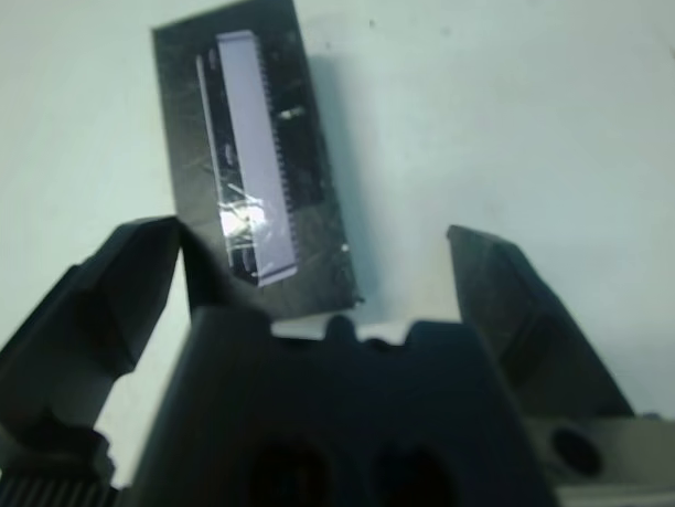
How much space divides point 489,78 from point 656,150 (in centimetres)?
6.5

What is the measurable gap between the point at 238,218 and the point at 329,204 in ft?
0.107

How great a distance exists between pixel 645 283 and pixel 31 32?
13.08 inches

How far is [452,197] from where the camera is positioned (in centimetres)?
12.7

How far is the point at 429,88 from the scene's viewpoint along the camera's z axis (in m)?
0.136

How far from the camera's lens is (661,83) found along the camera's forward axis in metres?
0.123

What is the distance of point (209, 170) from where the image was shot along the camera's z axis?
117 mm

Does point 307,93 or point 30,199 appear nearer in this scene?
point 307,93

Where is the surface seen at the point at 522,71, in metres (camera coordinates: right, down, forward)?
(0.073, -0.072, 0.132)

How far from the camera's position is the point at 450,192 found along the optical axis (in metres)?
0.128

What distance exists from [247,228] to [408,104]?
8.4 cm

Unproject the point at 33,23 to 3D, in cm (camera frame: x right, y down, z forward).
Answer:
(-18.8, -14.3, 18.2)

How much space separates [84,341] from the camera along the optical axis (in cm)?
6.7

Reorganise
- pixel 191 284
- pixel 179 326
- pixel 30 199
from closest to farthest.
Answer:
pixel 191 284 → pixel 179 326 → pixel 30 199

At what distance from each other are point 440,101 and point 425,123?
11 mm

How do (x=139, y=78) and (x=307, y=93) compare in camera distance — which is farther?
(x=139, y=78)

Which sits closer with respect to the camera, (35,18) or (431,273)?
(431,273)

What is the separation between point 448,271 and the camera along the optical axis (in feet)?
0.402

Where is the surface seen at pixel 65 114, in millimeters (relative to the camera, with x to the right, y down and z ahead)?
(-146, -75, 165)

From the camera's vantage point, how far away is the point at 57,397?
0.059 meters

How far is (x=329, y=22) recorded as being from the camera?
149mm

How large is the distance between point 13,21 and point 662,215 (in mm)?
355

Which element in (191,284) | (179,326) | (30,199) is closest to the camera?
(191,284)
